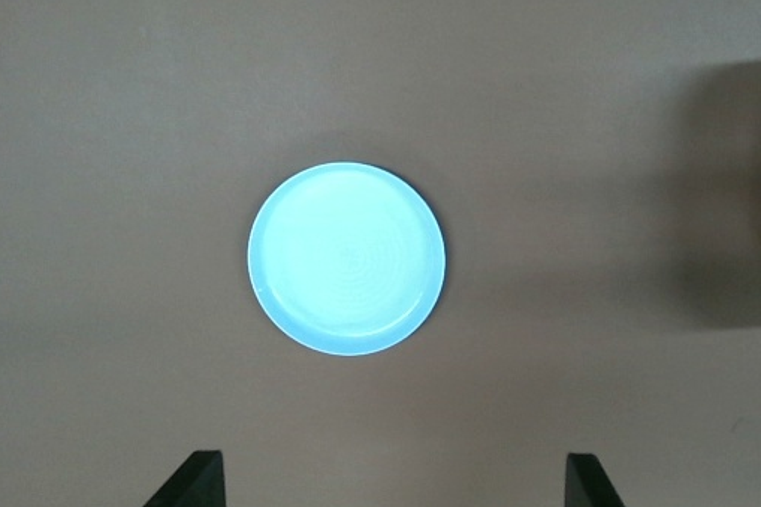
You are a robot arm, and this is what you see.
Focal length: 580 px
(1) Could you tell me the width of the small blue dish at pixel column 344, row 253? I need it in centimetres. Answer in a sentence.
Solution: The small blue dish at pixel column 344, row 253 is approximately 18.6 cm in width.
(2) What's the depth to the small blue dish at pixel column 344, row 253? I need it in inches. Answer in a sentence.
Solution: In camera coordinates, the small blue dish at pixel column 344, row 253 has a depth of 22.1 in.
